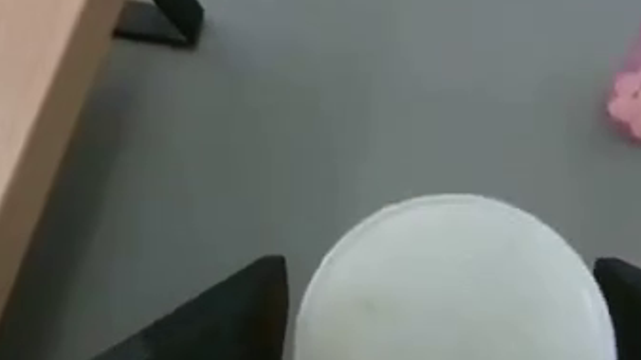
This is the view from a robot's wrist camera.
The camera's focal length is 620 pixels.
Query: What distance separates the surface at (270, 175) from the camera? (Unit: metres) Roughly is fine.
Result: 0.18 m
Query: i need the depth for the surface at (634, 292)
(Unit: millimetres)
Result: 86 mm
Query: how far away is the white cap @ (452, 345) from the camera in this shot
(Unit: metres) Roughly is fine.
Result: 0.08 m
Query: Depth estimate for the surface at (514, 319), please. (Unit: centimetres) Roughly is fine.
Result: 8 cm
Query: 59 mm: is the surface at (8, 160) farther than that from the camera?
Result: Yes
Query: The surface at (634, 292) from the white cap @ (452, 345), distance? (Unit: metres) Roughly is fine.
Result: 0.03 m
